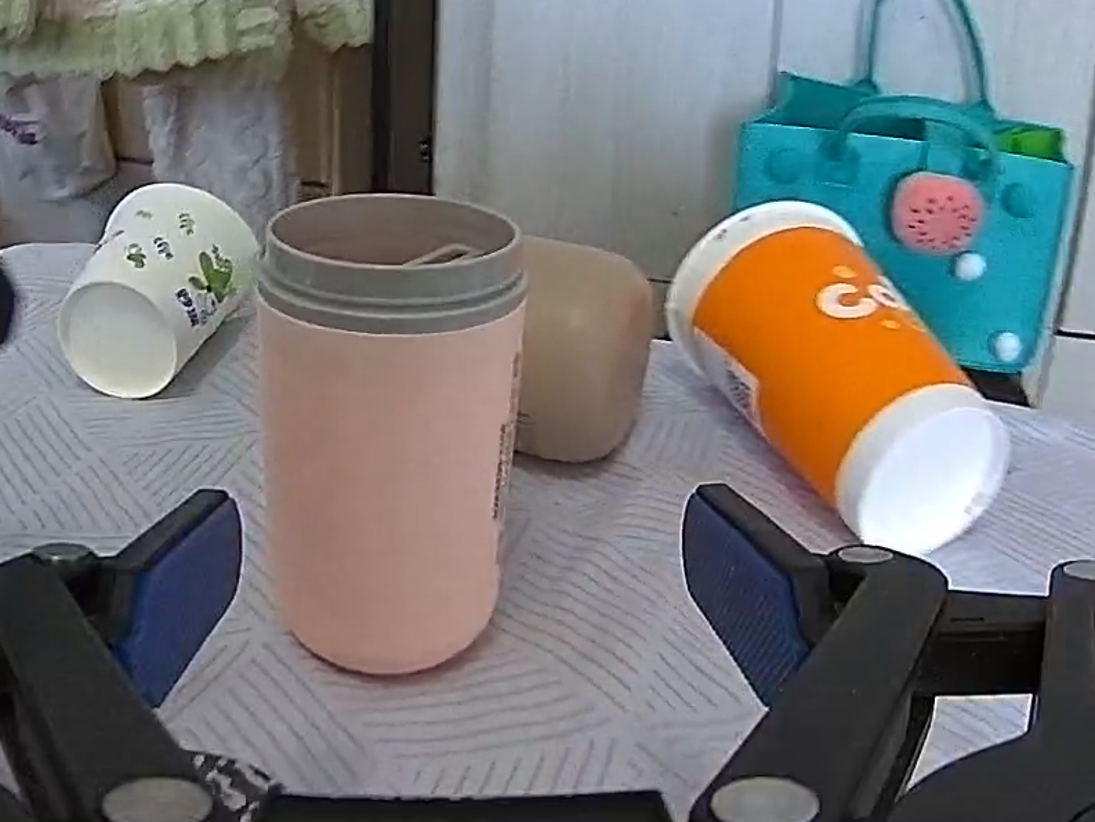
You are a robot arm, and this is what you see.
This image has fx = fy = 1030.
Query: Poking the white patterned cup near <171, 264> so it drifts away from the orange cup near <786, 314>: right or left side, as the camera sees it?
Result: right
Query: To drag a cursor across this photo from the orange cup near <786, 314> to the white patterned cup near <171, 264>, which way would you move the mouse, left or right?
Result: left
